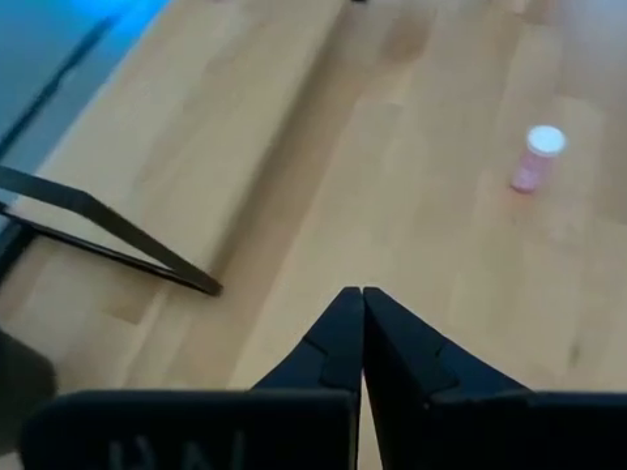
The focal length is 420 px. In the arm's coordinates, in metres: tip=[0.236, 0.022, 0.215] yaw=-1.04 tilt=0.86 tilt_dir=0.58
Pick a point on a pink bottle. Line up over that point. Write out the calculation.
Pink bottle: at (545, 137)
Going straight down, the gripper lands at: (353, 419)
Offset right in the image ≈ 0.155 m
Offset up in the image ≈ 0.193 m
Image right, in the arm's axes = (cos(yaw), sin(yaw)) = (cos(-1.04), sin(-1.04)) = (0.506, -0.862)
Image up, in the arm's axes = (-sin(yaw), cos(yaw)) = (0.862, 0.506)
Move = offset right × image right + offset up × image up = 0.155 × (0.506, -0.862) + 0.193 × (0.862, 0.506) = (0.245, -0.036) m
Target = tip + move = (0.236, 0.022) + (0.245, -0.036) = (0.481, -0.014) m
Distance to move = √(0.245² + (-0.036)²) = 0.248 m
Lined up already (within 0.02 m)? 0.248 ≥ 0.02, so no
